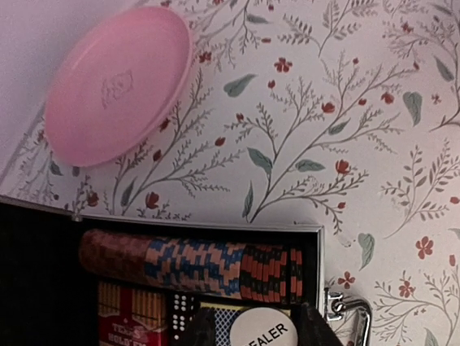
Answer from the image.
Working right-to-left across the frame, which of the red card deck at (130, 333) and the white DEALER button at (261, 335) gets handled last, the red card deck at (130, 333) or the white DEALER button at (261, 335)? the red card deck
If we keep only the pixel columns to the right of the red card deck at (130, 333)'s center, is the white DEALER button at (261, 335)'s center kept? yes
If a grasp were aimed at the exact centre of this view, on which side of the case at (320, 256) would the gripper close, right or left? left
